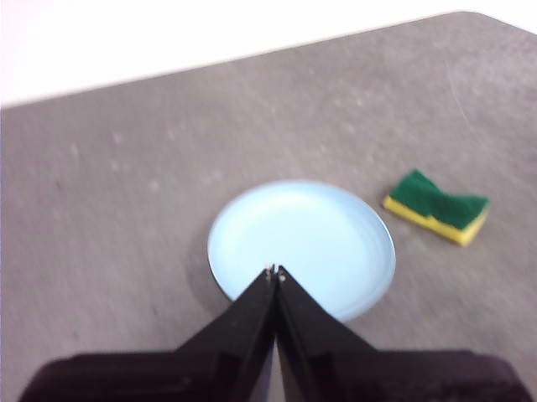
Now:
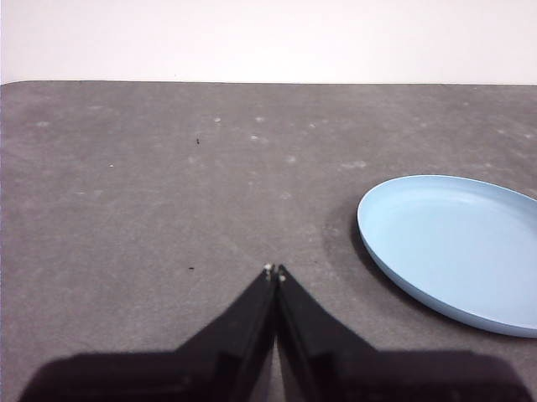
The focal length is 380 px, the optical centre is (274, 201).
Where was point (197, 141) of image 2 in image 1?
[58, 186]
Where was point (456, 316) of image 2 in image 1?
hidden
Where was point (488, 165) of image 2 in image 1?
[323, 149]
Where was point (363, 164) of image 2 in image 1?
[219, 174]
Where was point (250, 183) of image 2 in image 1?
[117, 227]
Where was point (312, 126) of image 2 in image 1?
[171, 135]
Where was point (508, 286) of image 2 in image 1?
[324, 278]
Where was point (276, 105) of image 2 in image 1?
[133, 114]
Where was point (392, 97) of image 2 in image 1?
[245, 77]
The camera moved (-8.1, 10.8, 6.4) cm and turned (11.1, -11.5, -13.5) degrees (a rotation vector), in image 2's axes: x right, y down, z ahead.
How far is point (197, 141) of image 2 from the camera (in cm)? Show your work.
Same point in image 1: (58, 186)
Lens distortion: small
Without the rotation = (58, 186) rotated by (-11.1, 11.5, 13.5) degrees = (150, 220)
Parallax in y = 220 - 141 = 79 px
Pixels from centre = 220 - 201 = 19 px
Depth = (focal length * move down - pixels from centre * move ahead) / parallax = (380 * 10.8 - 19 * 6.4) / 79 = (4104 - 121.6) / 79 = 3982.4 / 79 = 50.4 cm
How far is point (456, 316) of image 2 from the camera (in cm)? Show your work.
Same point in image 1: hidden, so can't triangulate
Estimated depth ≈ 25.3 cm
